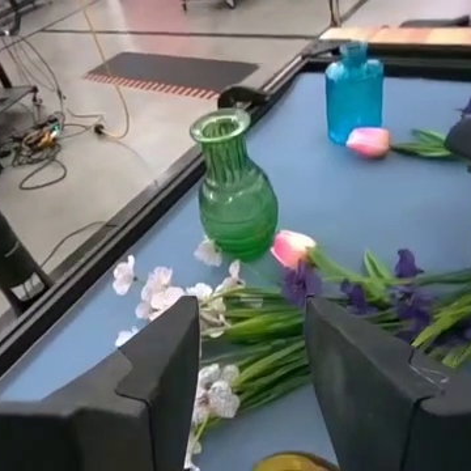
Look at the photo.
[request] If the blue vase at (355, 73) and the green vase at (238, 200) were packed into a tray keeping their left-to-right order from the photo, which end would the blue vase at (355, 73) go in, left or right? Answer in JSON.
[reply] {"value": "right"}
[request] From the camera's view, a person staring at the green vase at (238, 200) hears 'look at the blue vase at (355, 73)'. Which way do they turn, left or right? Answer in JSON.
[reply] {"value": "right"}
[request] In top-left-origin pixel coordinates, would checking whether the y of the blue vase at (355, 73) is below the y of the pink tulip at (293, 244) numerically return true? Answer in JSON.
[reply] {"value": "yes"}
[request] Sorting the blue vase at (355, 73) and the green vase at (238, 200) by pixel row counted from the top, smallest first, which ends up first in the list: the blue vase at (355, 73) or the green vase at (238, 200)? Answer in JSON.
[reply] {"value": "the blue vase"}
